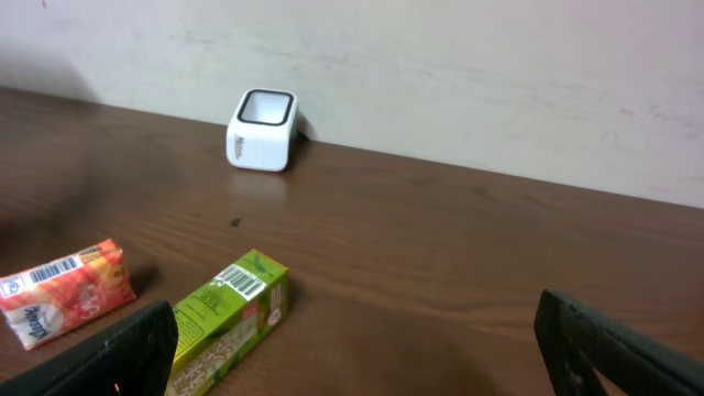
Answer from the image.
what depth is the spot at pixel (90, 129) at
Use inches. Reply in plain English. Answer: 22.6 in from the camera.
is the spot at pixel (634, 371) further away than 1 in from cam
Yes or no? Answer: Yes
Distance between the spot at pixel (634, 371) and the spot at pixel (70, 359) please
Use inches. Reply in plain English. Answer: They're about 4.0 in apart.
